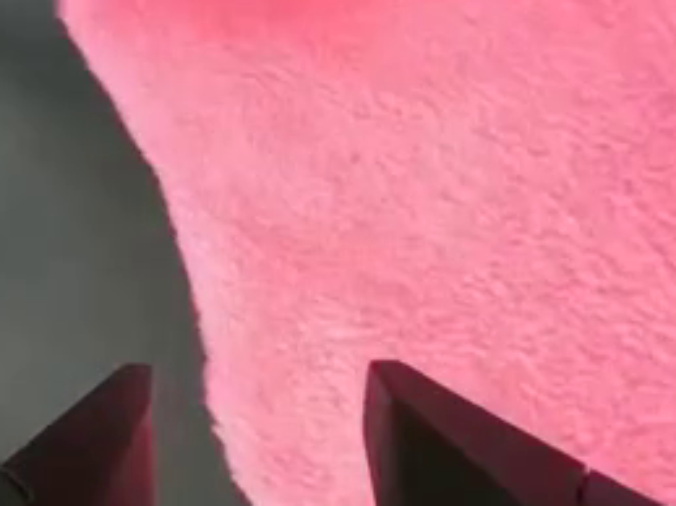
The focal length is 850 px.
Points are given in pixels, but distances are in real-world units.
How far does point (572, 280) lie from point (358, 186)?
4.8cm

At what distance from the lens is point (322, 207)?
0.622 ft

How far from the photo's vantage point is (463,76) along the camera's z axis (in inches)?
6.95

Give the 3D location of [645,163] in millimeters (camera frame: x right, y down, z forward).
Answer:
(52, -16, 159)

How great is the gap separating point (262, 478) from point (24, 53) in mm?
146

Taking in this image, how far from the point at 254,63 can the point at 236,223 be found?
1.49 inches

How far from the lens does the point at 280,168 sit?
195 millimetres

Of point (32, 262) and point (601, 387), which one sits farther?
point (32, 262)

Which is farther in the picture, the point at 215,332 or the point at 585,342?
the point at 215,332

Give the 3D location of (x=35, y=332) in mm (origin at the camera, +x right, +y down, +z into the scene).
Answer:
(-88, 23, 235)

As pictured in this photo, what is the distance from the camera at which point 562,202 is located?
0.165m

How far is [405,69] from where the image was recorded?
182 mm

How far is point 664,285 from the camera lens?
15.5 centimetres

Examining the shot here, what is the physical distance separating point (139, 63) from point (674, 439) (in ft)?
0.482

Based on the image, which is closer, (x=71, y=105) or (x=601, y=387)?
(x=601, y=387)

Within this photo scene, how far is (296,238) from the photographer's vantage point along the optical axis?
19.2 centimetres

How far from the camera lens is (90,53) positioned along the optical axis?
0.731 ft

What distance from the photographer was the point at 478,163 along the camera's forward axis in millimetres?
173

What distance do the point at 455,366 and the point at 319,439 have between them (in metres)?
0.035

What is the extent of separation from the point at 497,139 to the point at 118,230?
10.2 centimetres

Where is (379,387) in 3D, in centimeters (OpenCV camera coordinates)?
(0.4, 1.6, 10.2)
